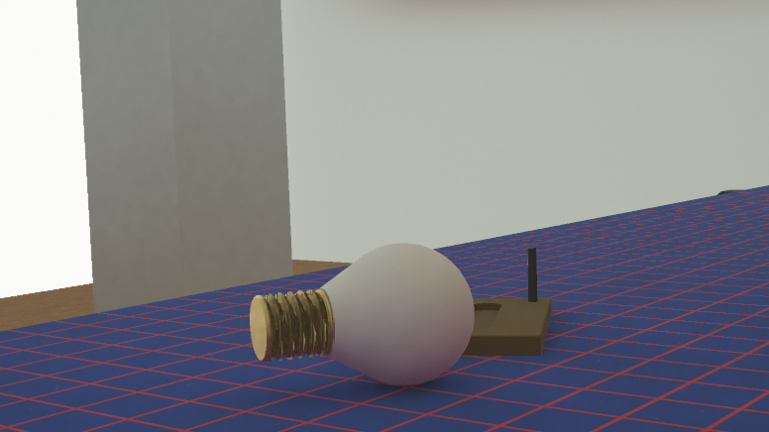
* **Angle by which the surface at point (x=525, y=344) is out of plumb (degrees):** 0
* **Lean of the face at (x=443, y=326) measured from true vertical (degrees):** 3
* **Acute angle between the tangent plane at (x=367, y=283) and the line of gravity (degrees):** 40
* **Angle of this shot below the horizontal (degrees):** 5
